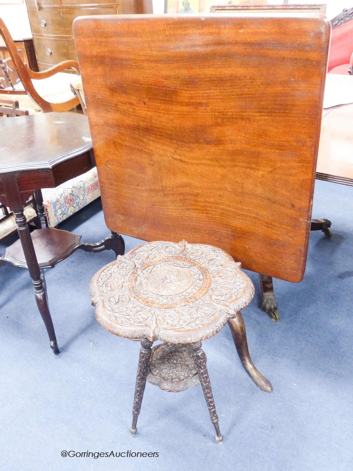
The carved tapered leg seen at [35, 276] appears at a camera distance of 1.754 m.
